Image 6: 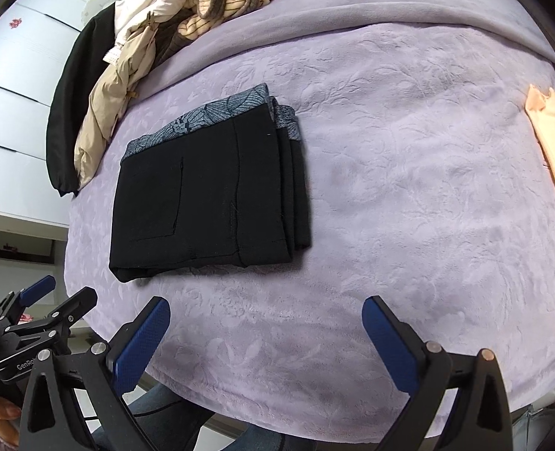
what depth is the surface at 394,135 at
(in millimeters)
It's roughly 214 mm from the lens.
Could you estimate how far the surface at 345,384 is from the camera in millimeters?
About 179 mm from the camera.
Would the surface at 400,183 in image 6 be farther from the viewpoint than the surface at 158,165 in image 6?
no
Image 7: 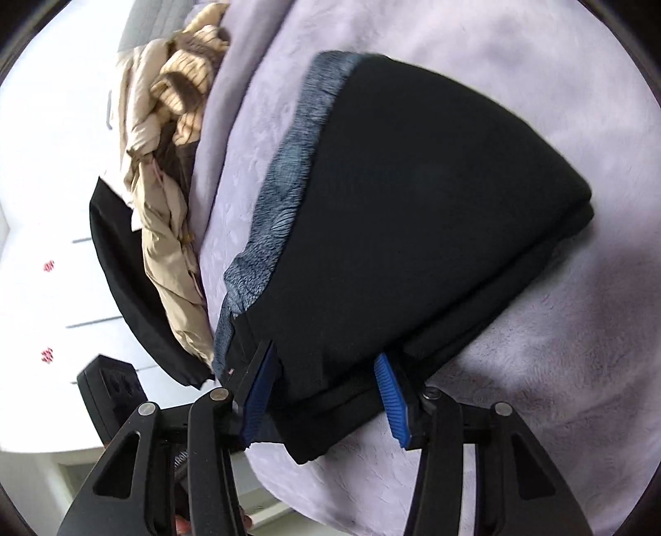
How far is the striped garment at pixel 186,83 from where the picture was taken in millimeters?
Maybe 291 mm.
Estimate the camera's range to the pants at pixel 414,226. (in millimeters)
Roughly 100 mm.
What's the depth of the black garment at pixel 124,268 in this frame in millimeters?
It's 422 mm away.
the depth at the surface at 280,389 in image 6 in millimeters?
It's roughly 199 mm from the lens.
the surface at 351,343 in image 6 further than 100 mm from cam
yes
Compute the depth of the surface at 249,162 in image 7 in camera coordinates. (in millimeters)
Close to 237 mm.
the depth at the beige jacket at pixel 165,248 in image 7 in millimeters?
397 mm from the camera.
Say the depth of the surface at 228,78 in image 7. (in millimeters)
I'd estimate 223 mm.
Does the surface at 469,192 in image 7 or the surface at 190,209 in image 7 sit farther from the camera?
That's the surface at 190,209 in image 7.
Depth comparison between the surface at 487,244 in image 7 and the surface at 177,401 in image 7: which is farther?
The more distant is the surface at 177,401 in image 7.
